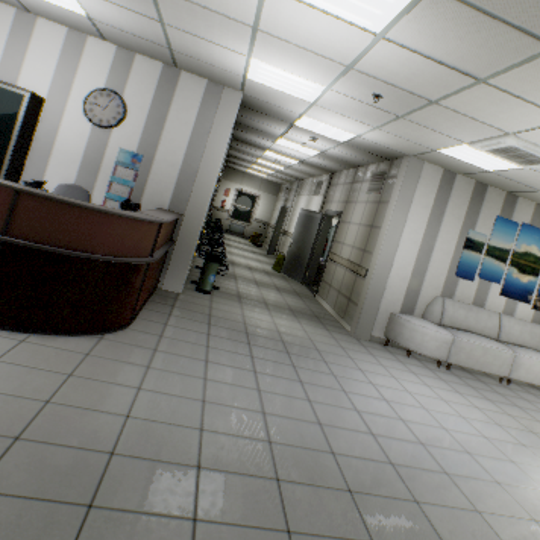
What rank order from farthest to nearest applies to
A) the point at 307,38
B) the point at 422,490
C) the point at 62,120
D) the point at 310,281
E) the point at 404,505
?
the point at 310,281 → the point at 62,120 → the point at 307,38 → the point at 422,490 → the point at 404,505

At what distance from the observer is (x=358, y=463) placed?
3.71m

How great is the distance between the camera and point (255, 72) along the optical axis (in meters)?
6.20

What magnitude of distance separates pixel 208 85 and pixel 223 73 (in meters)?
0.81

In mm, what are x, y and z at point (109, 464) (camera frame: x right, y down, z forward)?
(-851, 1069, 2967)

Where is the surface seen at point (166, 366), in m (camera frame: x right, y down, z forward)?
(-0.89, 0.85, 4.69)

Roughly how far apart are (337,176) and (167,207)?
259 inches

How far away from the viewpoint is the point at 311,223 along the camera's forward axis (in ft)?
44.9

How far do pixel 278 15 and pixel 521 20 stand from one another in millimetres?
2140

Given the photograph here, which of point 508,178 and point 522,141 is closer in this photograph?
point 522,141

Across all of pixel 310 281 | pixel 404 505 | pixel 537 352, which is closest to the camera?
pixel 404 505

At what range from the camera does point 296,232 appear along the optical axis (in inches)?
569

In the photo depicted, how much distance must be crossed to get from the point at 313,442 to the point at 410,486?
0.80 meters

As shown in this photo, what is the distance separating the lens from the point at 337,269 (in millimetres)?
10623

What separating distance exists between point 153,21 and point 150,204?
2.84 meters

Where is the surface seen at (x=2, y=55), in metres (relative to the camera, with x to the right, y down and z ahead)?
(-3.65, -3.03, 7.30)

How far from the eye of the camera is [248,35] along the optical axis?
4958 millimetres

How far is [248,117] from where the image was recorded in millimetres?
9569

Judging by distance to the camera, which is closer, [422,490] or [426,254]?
[422,490]

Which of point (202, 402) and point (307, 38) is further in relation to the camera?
point (307, 38)

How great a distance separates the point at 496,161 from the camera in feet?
21.1

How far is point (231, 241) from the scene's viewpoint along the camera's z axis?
21.1 m

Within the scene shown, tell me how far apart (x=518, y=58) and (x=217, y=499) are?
3609 millimetres
